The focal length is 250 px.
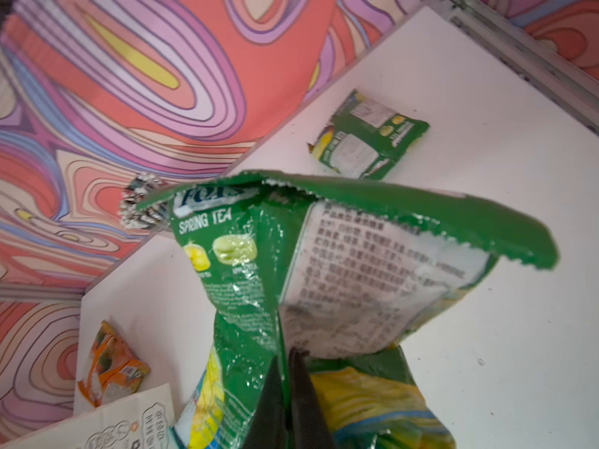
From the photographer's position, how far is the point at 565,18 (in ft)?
1.08

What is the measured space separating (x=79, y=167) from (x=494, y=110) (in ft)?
2.31

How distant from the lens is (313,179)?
0.252 feet

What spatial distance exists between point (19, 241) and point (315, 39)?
787mm

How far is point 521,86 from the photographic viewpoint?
334 mm

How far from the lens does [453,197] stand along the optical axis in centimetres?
8.0

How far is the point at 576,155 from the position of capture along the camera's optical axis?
291 millimetres

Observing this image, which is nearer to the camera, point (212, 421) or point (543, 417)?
point (212, 421)

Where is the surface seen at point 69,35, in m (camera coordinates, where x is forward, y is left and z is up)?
(0.326, 0.318, 0.246)

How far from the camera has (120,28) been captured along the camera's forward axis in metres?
0.34

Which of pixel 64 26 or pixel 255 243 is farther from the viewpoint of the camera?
pixel 64 26

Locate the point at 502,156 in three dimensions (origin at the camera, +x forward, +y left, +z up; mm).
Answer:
(323, -245, 77)

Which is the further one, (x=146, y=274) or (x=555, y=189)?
(x=146, y=274)

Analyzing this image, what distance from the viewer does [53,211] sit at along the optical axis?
1.740 feet

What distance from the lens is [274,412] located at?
0.07 metres

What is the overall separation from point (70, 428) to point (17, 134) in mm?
442

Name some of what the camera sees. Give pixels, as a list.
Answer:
- green Spring Tea pouch [249, 272]
- yellow-green pouch [370, 408]

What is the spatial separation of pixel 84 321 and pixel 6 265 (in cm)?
23.5
